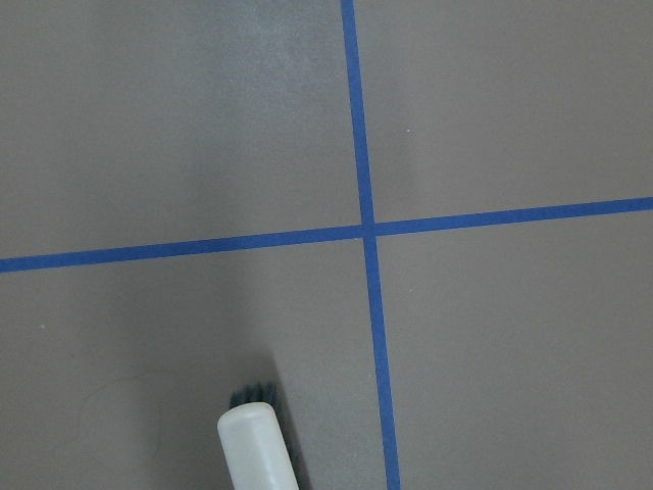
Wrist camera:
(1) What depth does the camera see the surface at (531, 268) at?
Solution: Looks like 35.9 centimetres.
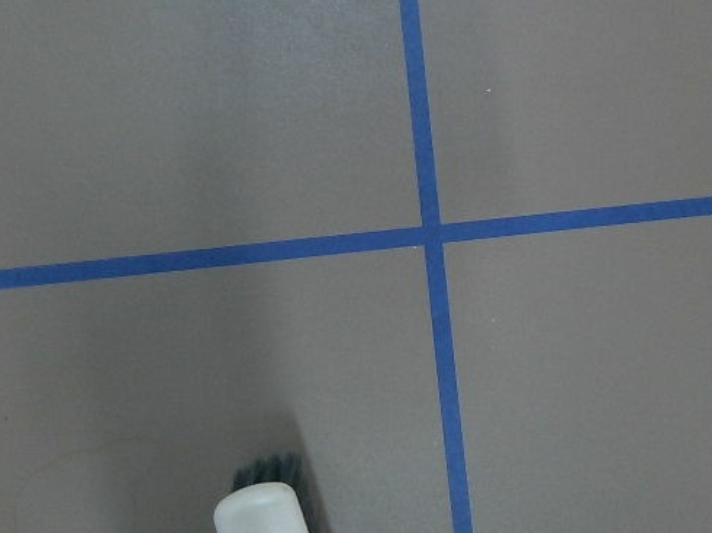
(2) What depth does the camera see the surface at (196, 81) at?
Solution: Looks like 35.1 centimetres.
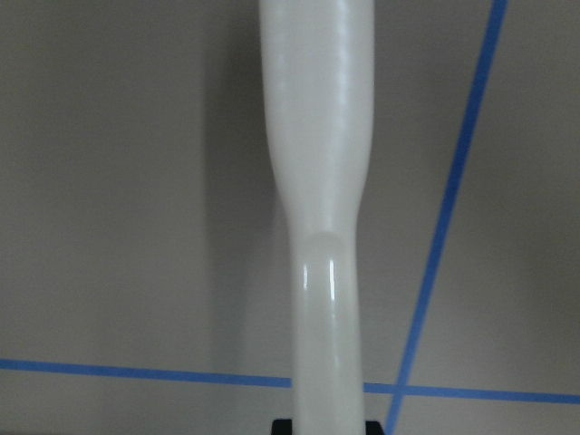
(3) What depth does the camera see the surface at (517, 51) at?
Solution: Looks like 28.4 centimetres.
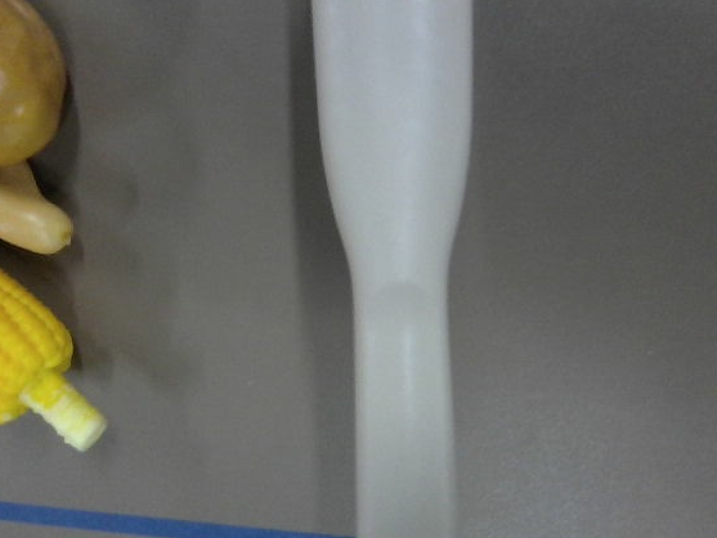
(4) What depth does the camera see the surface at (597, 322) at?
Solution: Looks like 24.2 centimetres.
